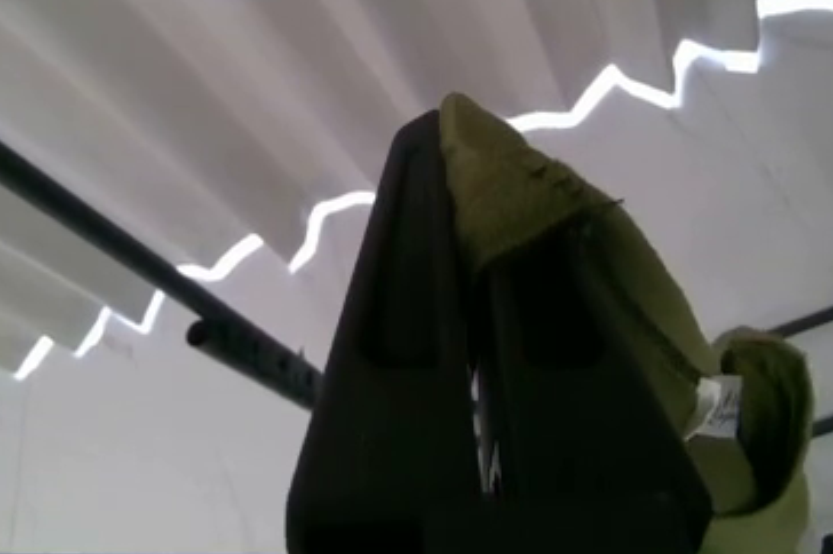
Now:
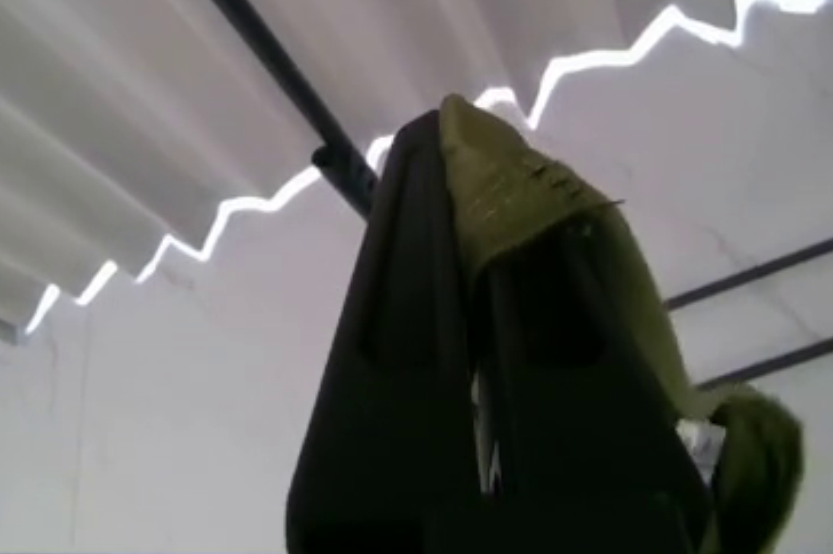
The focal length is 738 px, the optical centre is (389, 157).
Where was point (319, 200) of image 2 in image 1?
[262, 270]
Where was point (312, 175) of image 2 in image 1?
[250, 242]
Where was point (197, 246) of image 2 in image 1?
[137, 319]
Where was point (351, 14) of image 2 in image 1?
[277, 93]
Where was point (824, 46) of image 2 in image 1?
[763, 115]
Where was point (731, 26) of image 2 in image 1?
[670, 89]
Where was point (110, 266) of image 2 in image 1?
[46, 342]
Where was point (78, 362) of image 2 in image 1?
[14, 437]
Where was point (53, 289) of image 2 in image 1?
out of view
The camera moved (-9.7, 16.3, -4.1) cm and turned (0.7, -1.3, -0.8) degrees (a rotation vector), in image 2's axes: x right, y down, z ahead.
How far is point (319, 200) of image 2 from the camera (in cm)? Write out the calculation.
In image 1: (262, 270)
Lens distortion: small
Corrected for the turn = (262, 270) rotated by (-0.7, 1.3, 0.8) degrees = (277, 277)
Parallax in y = 277 − 200 = 77 px
Pixels from centre = 277 − 157 = 120 px
Depth = (focal length × move down − pixels from centre × move ahead) / parallax = (738 × 16.3 − 120 × (-4.1)) / 77 = (12029.4 − (-492)) / 77 = 12521.4 / 77 = 162.6 cm
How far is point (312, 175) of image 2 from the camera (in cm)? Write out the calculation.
In image 1: (250, 242)
Lens distortion: small
Corrected for the turn = (250, 242) rotated by (-0.7, 1.3, 0.8) degrees = (266, 249)
Parallax in y = 249 − 175 = 74 px
Pixels from centre = 249 − 157 = 92 px
Depth = (focal length × move down − pixels from centre × move ahead) / parallax = (738 × 16.3 − 92 × (-4.1)) / 74 = (12029.4 − (-377.2)) / 74 = 12406.6 / 74 = 167.7 cm
